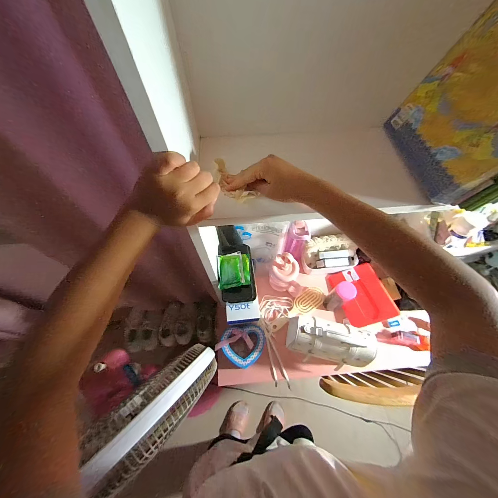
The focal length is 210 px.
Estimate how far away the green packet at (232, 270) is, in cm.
54.5
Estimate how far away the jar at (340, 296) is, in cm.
68.6
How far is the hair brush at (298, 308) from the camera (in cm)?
74.1
